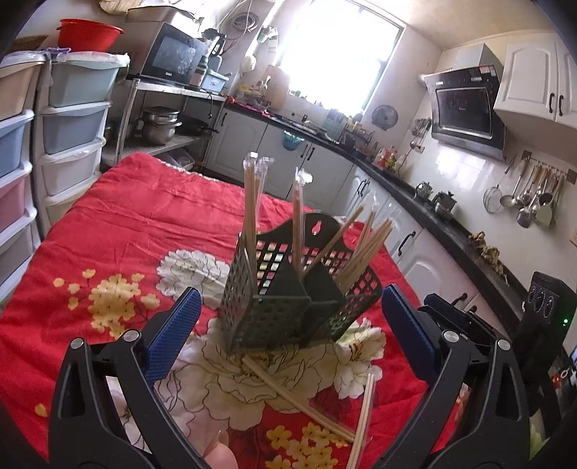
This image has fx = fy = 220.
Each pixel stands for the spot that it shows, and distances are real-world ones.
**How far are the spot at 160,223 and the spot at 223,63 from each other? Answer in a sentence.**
The vector from the spot at 160,223 to the spot at 223,63 has a length of 2068 mm.

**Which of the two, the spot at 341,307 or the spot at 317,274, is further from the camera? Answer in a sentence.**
Between the spot at 317,274 and the spot at 341,307, the one that lies farther from the camera is the spot at 317,274.

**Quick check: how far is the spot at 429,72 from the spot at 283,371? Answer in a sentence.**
The estimated distance from the spot at 283,371 to the spot at 429,72 is 3093 mm.

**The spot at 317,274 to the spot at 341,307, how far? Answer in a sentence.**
The spot at 317,274 and the spot at 341,307 are 54 mm apart.

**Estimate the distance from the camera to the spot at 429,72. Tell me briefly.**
The spot at 429,72 is at a depth of 1757 mm.

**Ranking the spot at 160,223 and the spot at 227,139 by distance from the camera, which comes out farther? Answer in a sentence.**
Between the spot at 227,139 and the spot at 160,223, the one that lies farther from the camera is the spot at 227,139.

